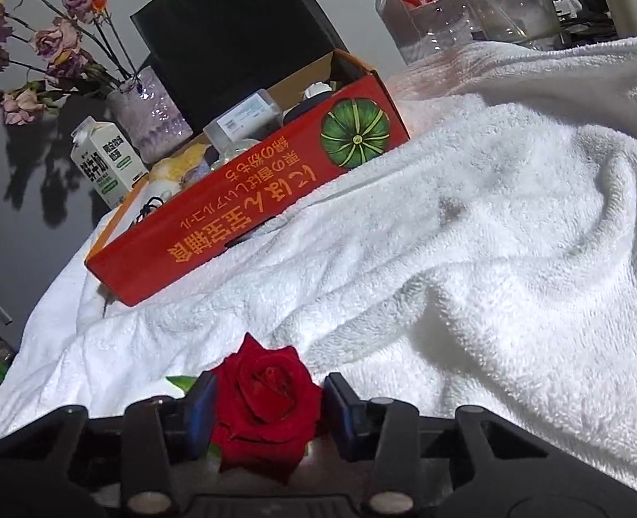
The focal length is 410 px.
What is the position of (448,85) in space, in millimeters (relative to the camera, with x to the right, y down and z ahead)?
(126, -163, 351)

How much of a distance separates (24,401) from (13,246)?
3.139ft

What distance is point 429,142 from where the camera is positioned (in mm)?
282

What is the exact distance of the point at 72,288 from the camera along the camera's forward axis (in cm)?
46.8

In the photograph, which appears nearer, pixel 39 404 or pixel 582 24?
pixel 39 404

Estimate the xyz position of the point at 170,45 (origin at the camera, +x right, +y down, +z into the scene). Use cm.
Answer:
(-21.3, -32.6, 53.4)

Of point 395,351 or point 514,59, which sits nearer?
point 395,351

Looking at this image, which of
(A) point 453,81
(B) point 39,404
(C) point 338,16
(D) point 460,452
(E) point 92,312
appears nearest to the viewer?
(D) point 460,452

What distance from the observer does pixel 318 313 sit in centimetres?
18.3

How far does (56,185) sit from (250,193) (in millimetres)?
805

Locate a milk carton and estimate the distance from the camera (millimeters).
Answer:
(105,162), 601 millimeters

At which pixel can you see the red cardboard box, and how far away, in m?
(249, 212), 0.342 m

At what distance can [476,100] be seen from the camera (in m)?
0.289

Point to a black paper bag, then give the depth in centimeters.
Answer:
(238, 24), 50.3 centimeters

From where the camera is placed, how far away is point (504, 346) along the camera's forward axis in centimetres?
12.4

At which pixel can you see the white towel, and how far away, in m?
(493, 273), 0.145 m

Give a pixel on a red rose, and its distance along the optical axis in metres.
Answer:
(266, 392), 0.124 metres

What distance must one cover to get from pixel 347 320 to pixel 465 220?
2.78 inches

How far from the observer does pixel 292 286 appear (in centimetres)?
23.2

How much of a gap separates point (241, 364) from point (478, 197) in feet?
0.460

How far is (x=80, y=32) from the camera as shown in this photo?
0.477 m

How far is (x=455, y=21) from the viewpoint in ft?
1.704
